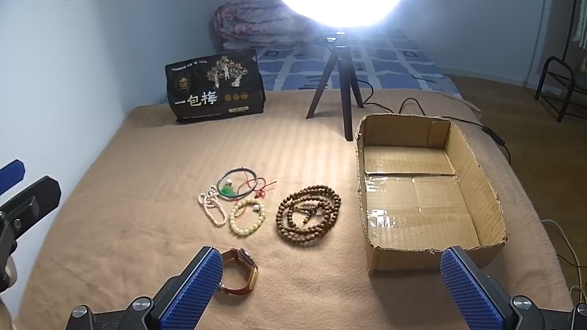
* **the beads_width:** 98 mm
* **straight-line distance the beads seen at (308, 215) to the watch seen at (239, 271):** 120 mm
